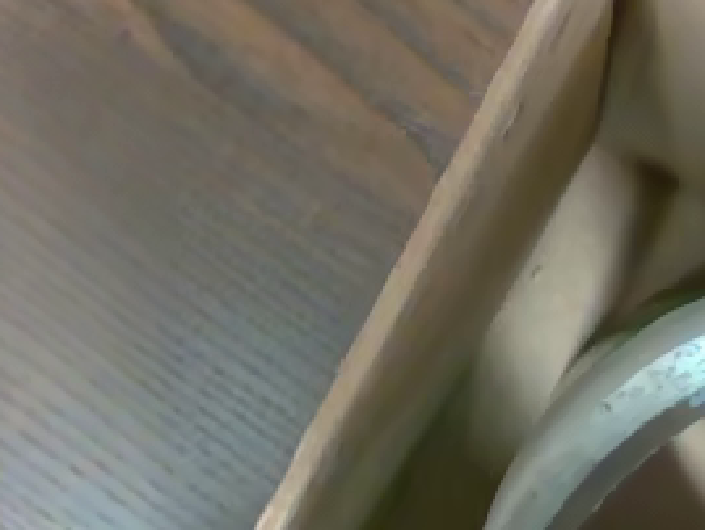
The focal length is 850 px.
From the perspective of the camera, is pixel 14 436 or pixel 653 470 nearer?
pixel 653 470

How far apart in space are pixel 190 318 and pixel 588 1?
0.132 m

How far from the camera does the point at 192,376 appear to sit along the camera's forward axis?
20.1 cm

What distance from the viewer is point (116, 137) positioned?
0.682ft

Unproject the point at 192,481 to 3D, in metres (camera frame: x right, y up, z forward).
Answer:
(-0.036, -0.050, 0.200)

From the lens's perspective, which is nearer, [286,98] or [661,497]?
[661,497]

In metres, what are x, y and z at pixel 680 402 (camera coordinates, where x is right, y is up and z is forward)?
(0.031, -0.013, 0.076)

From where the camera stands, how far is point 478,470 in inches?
7.24

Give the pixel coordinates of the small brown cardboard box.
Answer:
(459, 368)

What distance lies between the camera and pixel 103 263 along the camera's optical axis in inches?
8.17

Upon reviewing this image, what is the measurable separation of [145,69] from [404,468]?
107 millimetres

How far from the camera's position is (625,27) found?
110mm

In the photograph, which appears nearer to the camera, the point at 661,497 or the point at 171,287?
the point at 661,497

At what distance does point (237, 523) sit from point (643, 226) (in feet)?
0.371

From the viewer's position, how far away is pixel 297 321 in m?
0.196

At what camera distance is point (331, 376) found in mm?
193

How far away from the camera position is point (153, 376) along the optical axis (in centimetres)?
20.4

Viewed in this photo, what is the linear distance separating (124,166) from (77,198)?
0.044 feet
